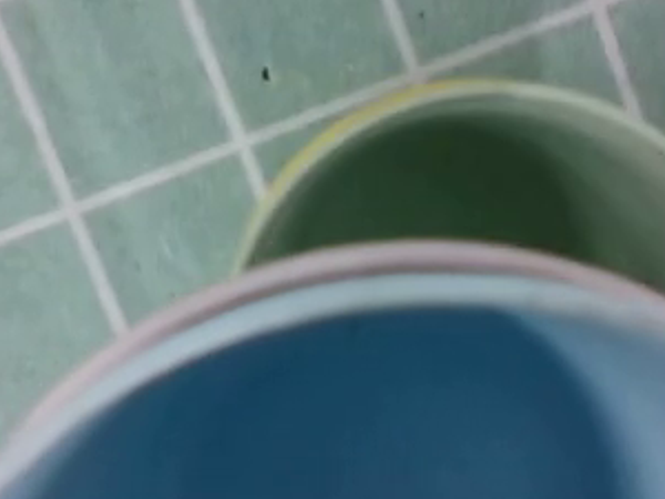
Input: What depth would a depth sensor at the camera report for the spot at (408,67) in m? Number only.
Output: 0.323
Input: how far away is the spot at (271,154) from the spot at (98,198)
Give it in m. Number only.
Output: 0.045
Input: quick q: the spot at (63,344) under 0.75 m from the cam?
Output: yes
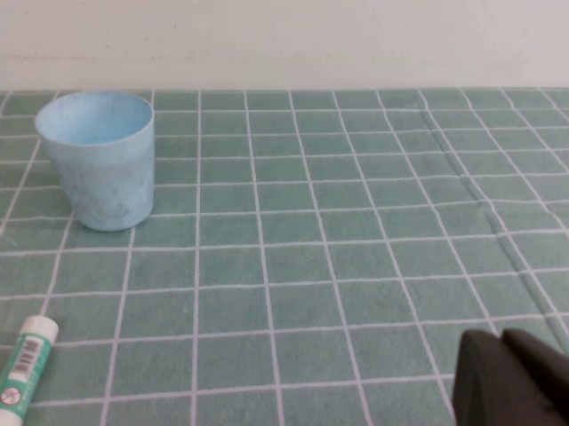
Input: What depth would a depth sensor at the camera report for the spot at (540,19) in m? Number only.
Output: 0.608
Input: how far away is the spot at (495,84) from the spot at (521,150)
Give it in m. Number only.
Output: 0.142
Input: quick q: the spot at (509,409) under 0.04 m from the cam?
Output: no
